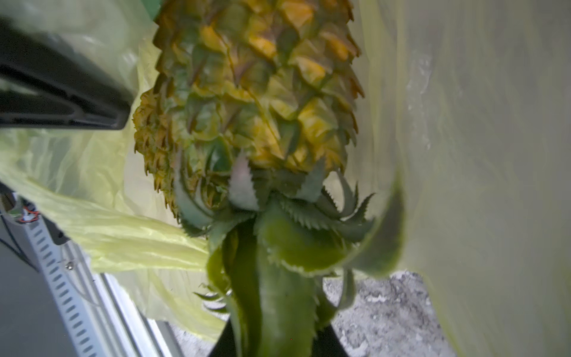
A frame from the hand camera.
Is the spot at pixel 171,333 more distant from the camera than 50 cm?
A: Yes
B: No
Answer: B
the spot at pixel 43,277 vs the spot at pixel 70,107, which is further away
A: the spot at pixel 43,277
B: the spot at pixel 70,107
Answer: A
What is the depth value of the spot at pixel 394,336?
A: 21 cm
B: 34 cm
C: 13 cm
Answer: A
depth of the spot at pixel 430,293
A: 12 cm
B: 7 cm
C: 20 cm
Answer: C
please estimate depth for the spot at pixel 389,323
A: 31 cm
B: 21 cm
Answer: B
Along the viewing direction, how far away is the spot at pixel 190,340?
A: 11 cm
B: 54 cm
C: 25 cm
Answer: C
